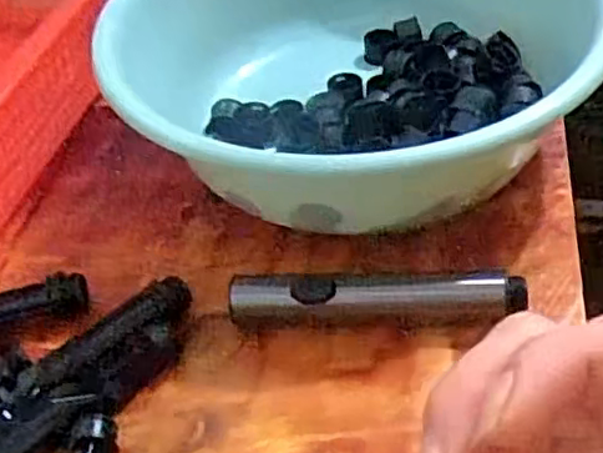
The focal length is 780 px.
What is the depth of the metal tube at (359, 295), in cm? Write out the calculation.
Endpoints: (227, 299), (527, 297)
True size ≈ 15.5 cm
Size in the image = √((527 − 227)² + (299 − 297)²) = 300 px
Distance from the camera = focal length × true size ÷ size in the image = 780 × 15.5 ÷ 300 = 40.3 cm
